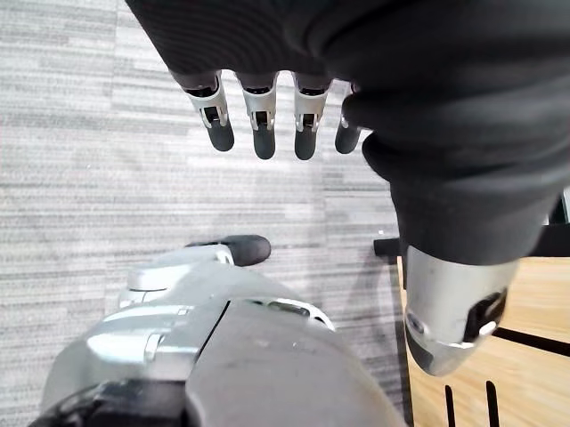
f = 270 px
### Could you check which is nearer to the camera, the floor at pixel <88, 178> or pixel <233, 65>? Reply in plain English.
Pixel <233, 65>, by the look of it.

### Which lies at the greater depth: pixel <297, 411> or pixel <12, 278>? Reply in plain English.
Pixel <12, 278>, it's more distant.

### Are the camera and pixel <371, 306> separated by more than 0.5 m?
yes

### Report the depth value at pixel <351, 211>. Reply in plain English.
The depth is 0.709 m.

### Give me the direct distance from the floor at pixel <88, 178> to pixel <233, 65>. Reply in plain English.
Looks like 0.643 m.

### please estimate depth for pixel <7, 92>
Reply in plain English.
Its depth is about 0.564 m.

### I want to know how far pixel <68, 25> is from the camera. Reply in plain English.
Around 0.614 m.

